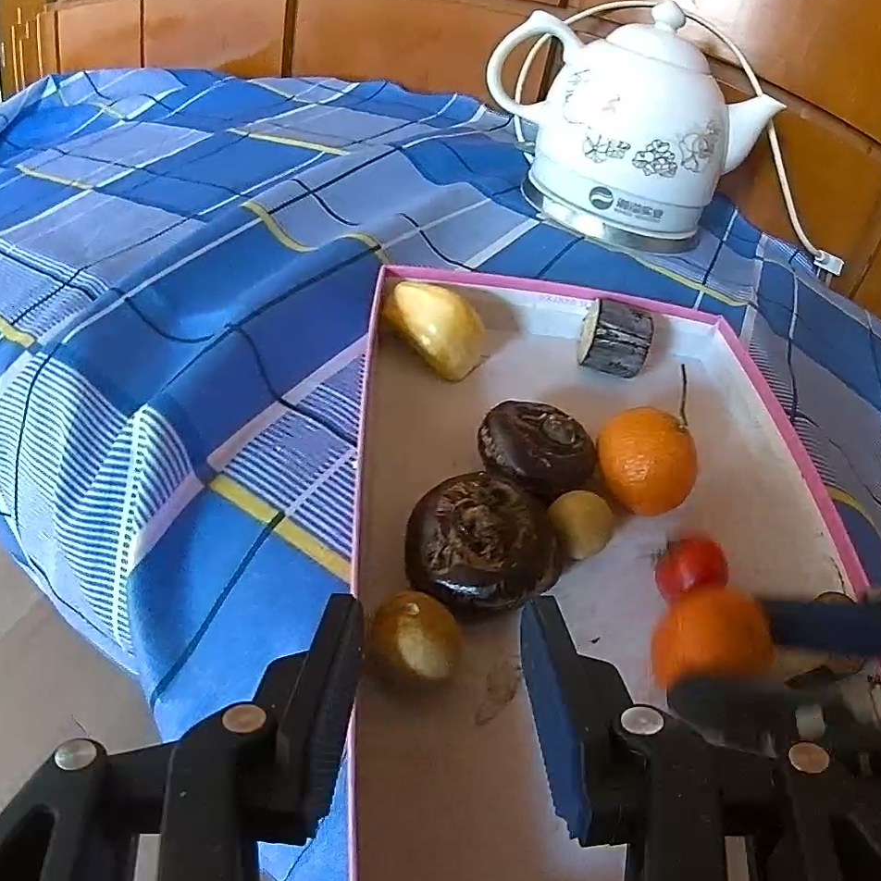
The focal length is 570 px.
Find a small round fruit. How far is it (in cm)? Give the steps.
Location: (646, 452)
Endpoints: (647, 407), (647, 514)
Size in the image = 514 - 407 = 107 px
Real size: about 4.0 cm
Distance from the camera = focal length * real size / size in the image = 570 * 4.0 / 107 = 21.3 cm
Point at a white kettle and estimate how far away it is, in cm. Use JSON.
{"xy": [636, 127], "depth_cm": 33.1}
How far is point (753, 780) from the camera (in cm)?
6.6
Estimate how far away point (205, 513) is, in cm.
19.4
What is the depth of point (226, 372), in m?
0.211
